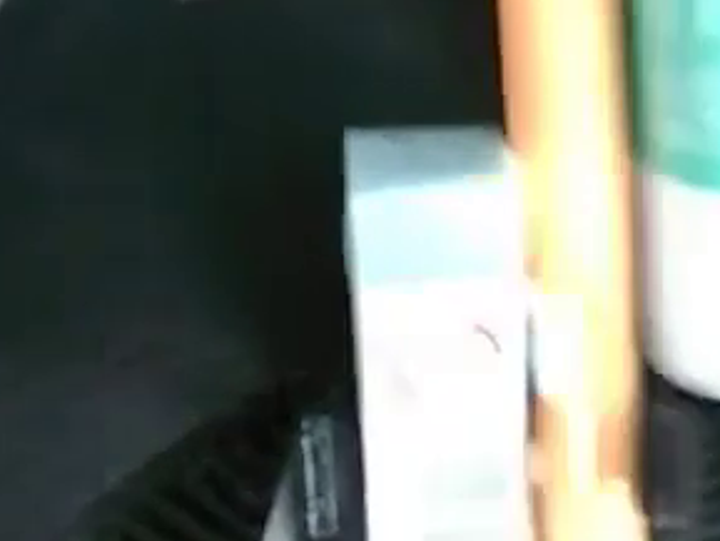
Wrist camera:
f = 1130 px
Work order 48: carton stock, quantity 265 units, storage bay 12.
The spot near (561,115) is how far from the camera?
Around 113 mm.

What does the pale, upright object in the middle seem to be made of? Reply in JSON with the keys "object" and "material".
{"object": "pale upright object", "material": "cardboard or paper"}

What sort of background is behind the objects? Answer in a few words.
A dark, nearly black background.

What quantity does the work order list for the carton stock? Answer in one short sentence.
The work order lists 265 units of carton stock.

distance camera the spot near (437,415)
121 mm, roughly.

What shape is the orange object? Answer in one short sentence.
It is long, narrow and straight, like a bar or stick.

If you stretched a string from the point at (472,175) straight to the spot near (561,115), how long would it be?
It comes to 11 mm.

